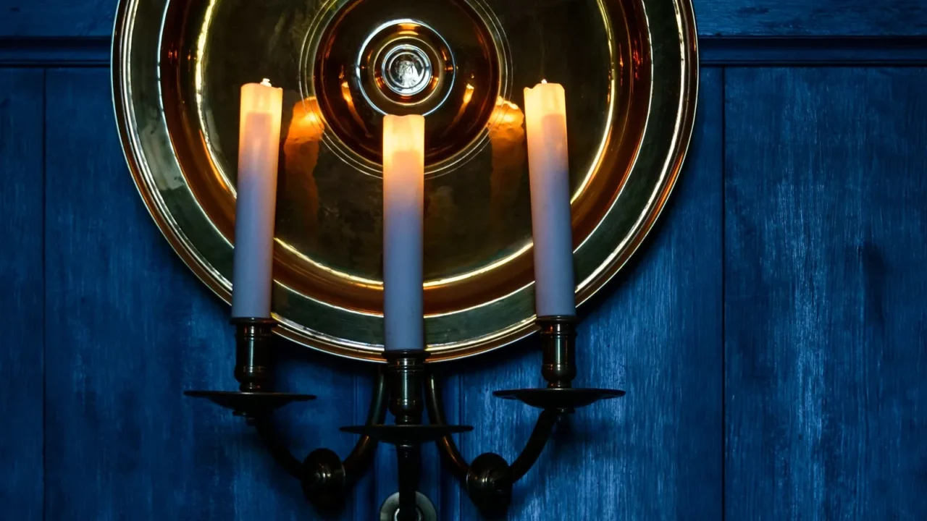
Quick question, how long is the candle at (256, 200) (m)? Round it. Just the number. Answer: 0.2
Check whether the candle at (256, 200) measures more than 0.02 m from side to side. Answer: Yes
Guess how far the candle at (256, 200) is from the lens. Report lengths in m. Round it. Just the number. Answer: 1.2
